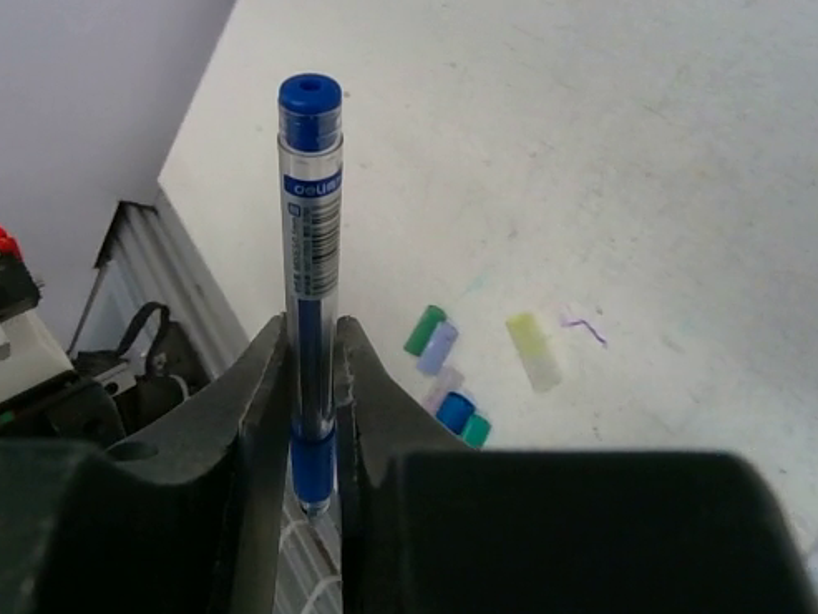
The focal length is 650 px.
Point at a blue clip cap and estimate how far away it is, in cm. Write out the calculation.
Position in the image: (307, 98)
Endpoints: (310, 73), (310, 151)
Span in the image = 151 − 73 = 78 px
Actual span ≈ 1.2 cm
Depth = focal length × actual span ÷ span in the image = 650 × 1.2 ÷ 78 = 10.0 cm
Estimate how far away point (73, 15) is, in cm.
65.4
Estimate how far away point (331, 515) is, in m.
0.43
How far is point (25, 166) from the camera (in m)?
0.71
